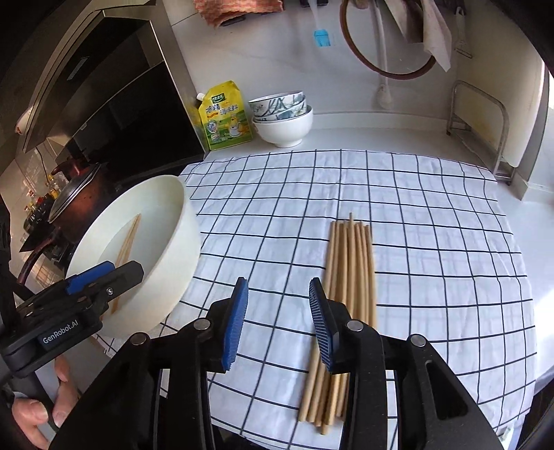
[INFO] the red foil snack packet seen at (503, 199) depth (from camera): Not in frame.
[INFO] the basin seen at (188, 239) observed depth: 245 mm.
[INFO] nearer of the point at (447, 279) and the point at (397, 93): The point at (447, 279).
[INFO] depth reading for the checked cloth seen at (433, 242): 222 mm.
